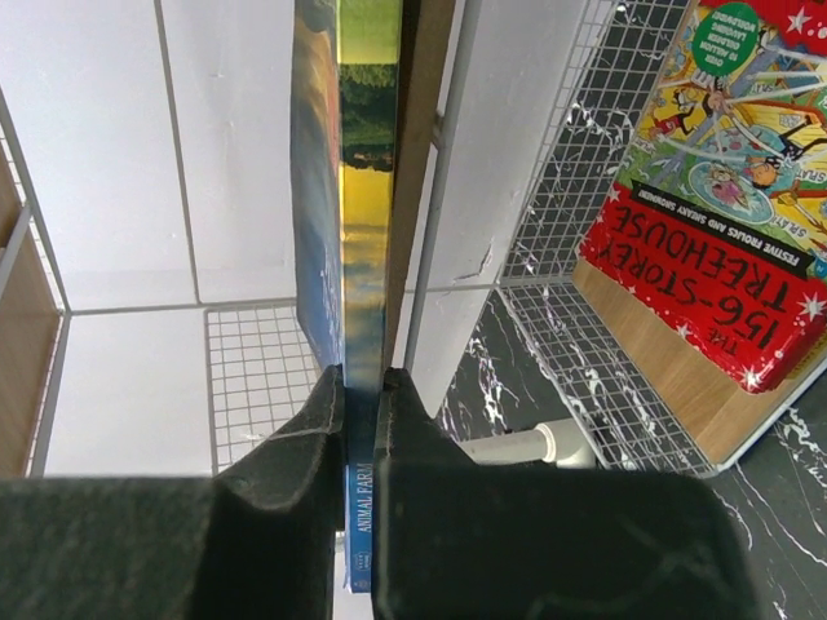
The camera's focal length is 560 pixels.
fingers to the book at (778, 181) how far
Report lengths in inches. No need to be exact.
9
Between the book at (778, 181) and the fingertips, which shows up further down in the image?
the fingertips
